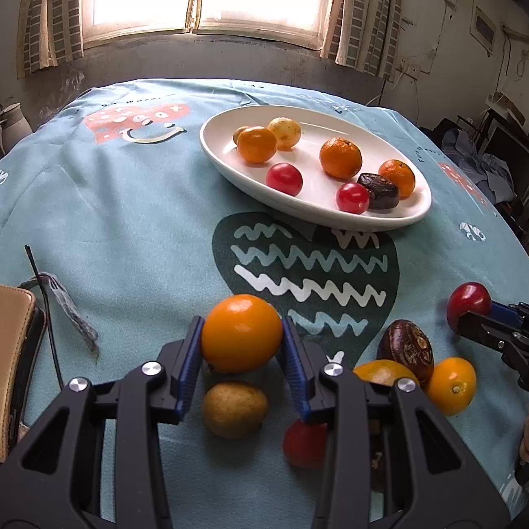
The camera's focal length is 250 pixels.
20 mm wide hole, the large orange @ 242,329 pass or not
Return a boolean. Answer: false
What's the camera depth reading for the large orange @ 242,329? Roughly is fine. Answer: 99 mm
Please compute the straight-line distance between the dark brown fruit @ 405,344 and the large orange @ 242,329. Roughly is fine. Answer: 93 mm
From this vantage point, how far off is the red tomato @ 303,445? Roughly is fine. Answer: 80 mm
